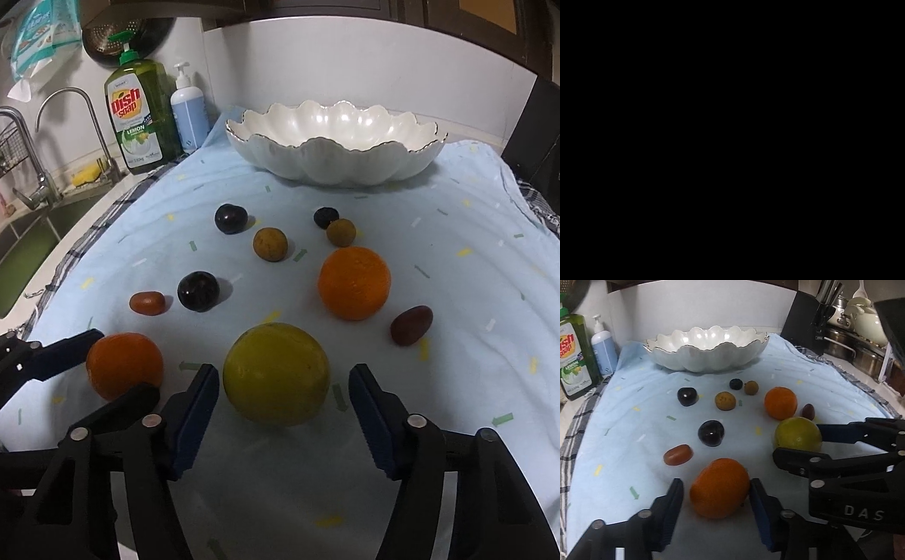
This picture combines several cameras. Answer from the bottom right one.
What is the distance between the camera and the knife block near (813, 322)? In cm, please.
About 44.0 cm.
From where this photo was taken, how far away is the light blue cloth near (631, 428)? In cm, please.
About 19.1 cm.
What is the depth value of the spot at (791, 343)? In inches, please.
About 22.0 in.
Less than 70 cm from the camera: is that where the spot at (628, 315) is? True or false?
True.
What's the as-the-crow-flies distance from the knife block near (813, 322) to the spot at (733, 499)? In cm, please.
About 57.9 cm.
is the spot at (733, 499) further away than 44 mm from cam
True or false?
True.
